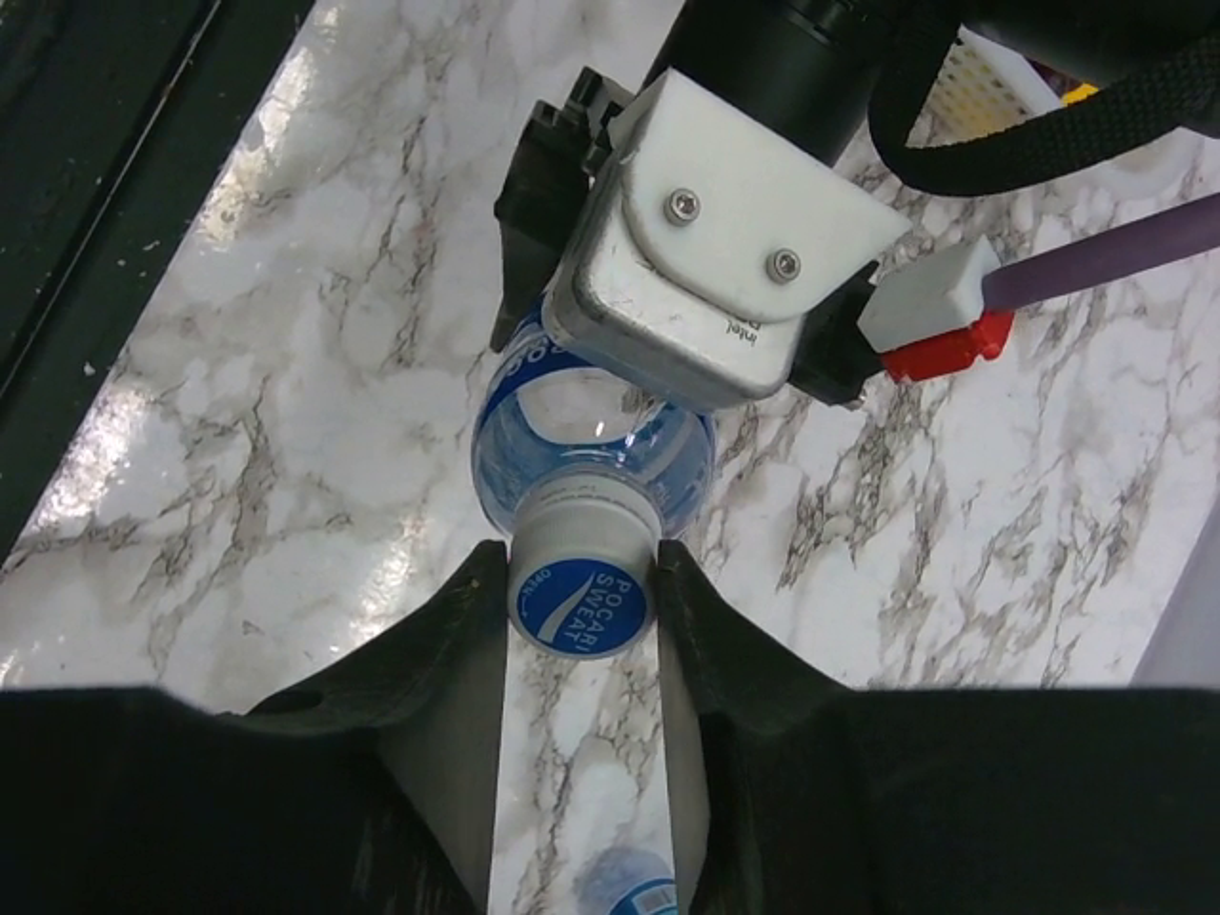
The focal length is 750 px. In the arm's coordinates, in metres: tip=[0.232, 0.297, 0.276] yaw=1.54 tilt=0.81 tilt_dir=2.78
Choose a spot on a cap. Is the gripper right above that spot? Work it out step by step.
Cap: at (582, 553)
Where the gripper would land: (584, 560)
Offset right in the picture ≈ -0.005 m
Offset up in the picture ≈ 0.006 m
Picture right, in the arm's axes = (cos(yaw), sin(yaw)) = (cos(1.54), sin(1.54)) = (0.031, 1.000)
Picture up, in the arm's axes = (-sin(yaw), cos(yaw)) = (-1.000, 0.031)
Move = offset right × picture right + offset up × picture up = -0.005 × (0.031, 1.000) + 0.006 × (-1.000, 0.031) = (-0.006, -0.005) m
New position = tip + move = (0.232, 0.297) + (-0.006, -0.005) = (0.226, 0.292) m
Length of the move = √((-0.006)² + (-0.005)²) = 0.008 m
Lined up (within 0.02 m)? 0.008 < 0.02, so yes
